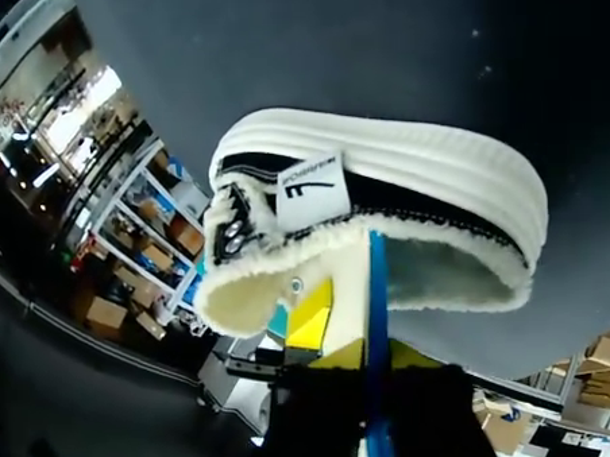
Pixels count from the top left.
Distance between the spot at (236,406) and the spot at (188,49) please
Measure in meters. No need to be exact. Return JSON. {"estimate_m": 4.57}
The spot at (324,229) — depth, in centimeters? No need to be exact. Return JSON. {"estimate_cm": 11}
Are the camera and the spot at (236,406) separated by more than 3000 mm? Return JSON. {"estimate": true}
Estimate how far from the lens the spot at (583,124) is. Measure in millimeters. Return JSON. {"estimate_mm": 58}
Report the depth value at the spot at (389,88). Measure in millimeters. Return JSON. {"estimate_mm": 110}
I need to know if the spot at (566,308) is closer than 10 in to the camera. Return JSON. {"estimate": true}
